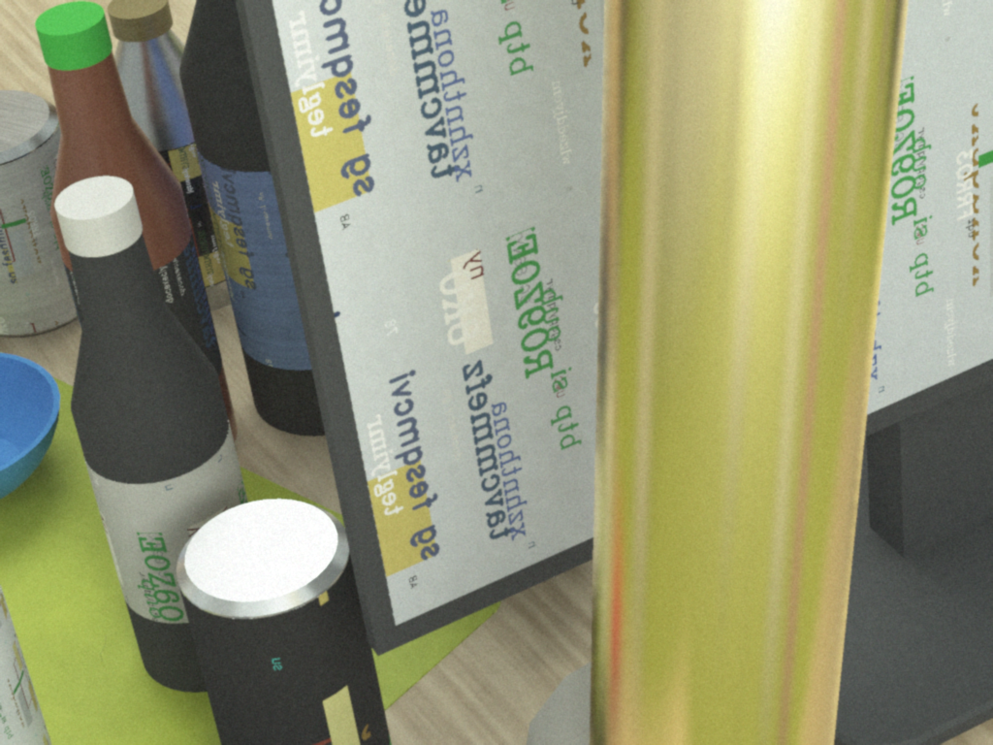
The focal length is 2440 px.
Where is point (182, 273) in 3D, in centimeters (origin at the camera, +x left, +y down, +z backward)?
(14.2, -4.5, -110.4)

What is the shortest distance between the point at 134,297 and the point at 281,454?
0.24 meters

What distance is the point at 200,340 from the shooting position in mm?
1127

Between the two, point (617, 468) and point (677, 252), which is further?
point (617, 468)

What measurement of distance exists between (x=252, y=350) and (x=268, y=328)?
23 millimetres

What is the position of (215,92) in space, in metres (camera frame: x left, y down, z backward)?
(0.123, -0.122, -1.064)

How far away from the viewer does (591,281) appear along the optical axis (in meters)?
0.86

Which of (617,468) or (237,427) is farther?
(237,427)

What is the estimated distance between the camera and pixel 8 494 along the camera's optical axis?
3.811ft

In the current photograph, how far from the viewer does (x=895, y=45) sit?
0.53 metres

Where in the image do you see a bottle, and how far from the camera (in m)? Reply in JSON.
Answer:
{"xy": [144, 421], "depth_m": 0.951}

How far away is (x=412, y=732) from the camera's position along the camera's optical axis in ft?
3.29

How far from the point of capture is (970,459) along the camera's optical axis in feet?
3.36

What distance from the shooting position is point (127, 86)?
3.928 feet

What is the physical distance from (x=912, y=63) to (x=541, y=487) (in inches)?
8.08

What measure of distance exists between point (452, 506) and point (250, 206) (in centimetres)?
26.2

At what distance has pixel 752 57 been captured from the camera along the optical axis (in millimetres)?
511

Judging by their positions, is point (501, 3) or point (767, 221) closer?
point (767, 221)
